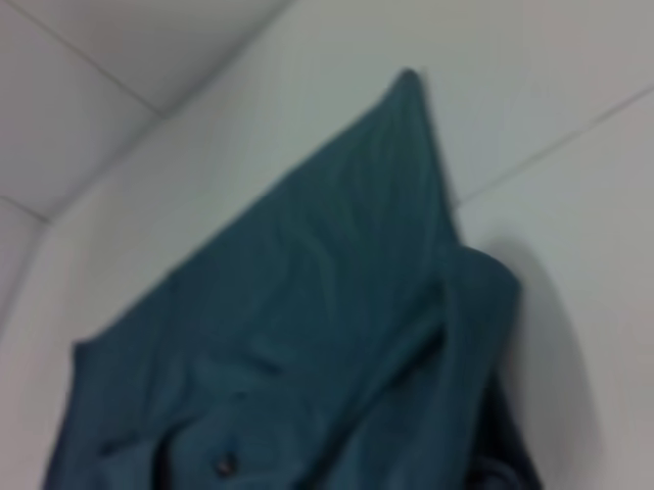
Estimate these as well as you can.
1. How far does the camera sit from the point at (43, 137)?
1105 millimetres.
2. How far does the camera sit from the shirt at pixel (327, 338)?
448 millimetres.
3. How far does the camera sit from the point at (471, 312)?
335 millimetres.
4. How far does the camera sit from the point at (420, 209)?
451 millimetres.
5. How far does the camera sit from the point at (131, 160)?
1092 millimetres.
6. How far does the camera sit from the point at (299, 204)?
583 millimetres.
